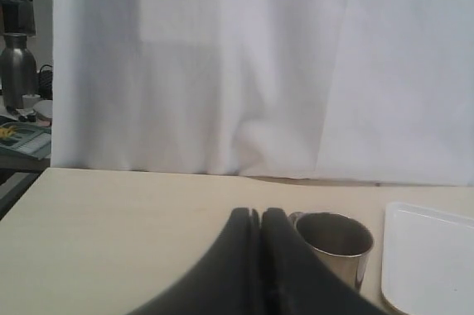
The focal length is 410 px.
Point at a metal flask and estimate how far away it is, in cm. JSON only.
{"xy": [17, 60], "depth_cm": 96.4}
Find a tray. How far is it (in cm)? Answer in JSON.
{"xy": [456, 274], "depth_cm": 51.0}
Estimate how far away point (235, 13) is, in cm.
60.5
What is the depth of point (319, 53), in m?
0.640
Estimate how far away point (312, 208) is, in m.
0.631
